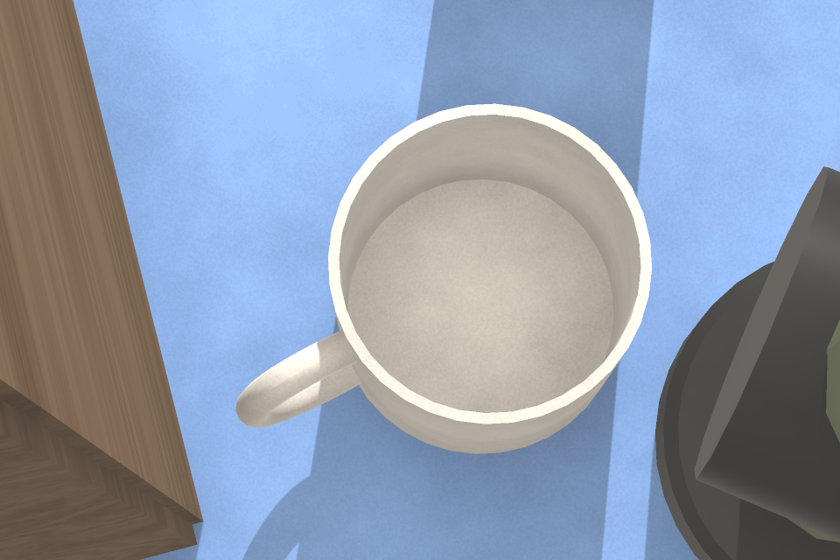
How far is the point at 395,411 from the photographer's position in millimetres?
788

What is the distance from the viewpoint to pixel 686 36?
854mm

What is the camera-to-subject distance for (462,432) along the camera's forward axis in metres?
0.767

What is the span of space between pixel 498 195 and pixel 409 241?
0.031 metres

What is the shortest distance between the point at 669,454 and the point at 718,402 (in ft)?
0.295

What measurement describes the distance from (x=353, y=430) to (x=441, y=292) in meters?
0.050

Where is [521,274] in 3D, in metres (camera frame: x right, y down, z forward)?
(0.032, -0.002, 0.839)

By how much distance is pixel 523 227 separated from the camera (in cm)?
84.1

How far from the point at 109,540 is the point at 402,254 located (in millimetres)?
162

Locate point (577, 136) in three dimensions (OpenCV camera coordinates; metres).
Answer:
(0.043, -0.039, 0.743)

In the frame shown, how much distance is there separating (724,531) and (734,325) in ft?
0.202

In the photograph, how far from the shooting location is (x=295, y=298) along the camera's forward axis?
2.761 feet

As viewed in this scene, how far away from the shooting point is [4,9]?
600 millimetres

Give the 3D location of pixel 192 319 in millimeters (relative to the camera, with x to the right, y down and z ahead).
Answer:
(-71, 12, 840)

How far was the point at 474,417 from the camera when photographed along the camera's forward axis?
0.732 metres

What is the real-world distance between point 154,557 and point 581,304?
15.3 cm

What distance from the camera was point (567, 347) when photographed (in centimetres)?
83.5

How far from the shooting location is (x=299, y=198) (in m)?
0.846

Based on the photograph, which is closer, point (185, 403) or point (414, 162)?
point (414, 162)

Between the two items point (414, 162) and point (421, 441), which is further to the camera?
point (421, 441)
